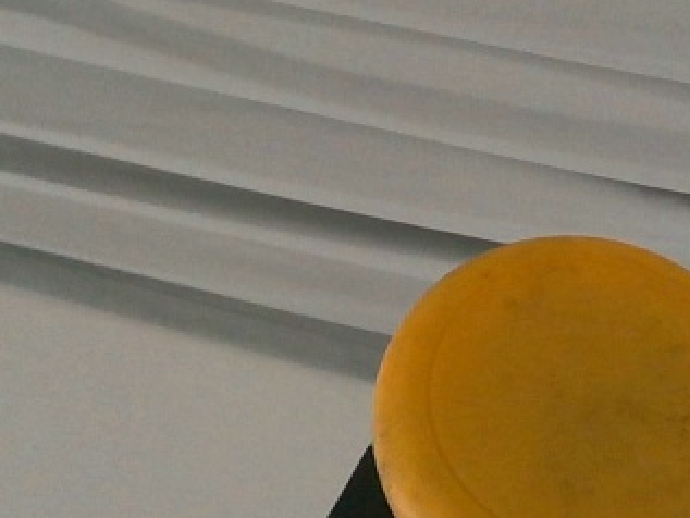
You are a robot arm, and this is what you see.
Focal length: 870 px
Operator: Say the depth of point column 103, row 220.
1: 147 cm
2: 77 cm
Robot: 2
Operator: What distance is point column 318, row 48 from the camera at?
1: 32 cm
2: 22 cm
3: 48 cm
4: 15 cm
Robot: 3
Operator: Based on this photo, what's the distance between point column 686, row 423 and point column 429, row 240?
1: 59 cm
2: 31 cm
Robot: 1
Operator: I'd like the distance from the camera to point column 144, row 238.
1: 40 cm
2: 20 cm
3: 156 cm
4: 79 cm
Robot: 4
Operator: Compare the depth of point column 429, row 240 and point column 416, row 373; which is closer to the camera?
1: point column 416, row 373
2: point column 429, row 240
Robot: 1
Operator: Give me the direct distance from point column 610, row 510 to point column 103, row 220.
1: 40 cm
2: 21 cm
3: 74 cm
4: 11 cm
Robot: 3
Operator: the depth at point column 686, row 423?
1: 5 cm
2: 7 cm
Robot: 2
